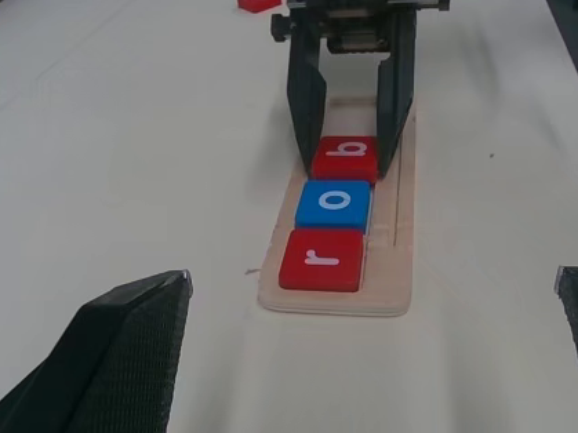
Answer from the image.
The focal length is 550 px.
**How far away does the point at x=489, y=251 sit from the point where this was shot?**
21.7 cm

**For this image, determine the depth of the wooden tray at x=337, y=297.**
20.4 cm

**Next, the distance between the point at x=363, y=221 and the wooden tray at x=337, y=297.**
4.0 cm

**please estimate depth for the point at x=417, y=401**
17.0 cm

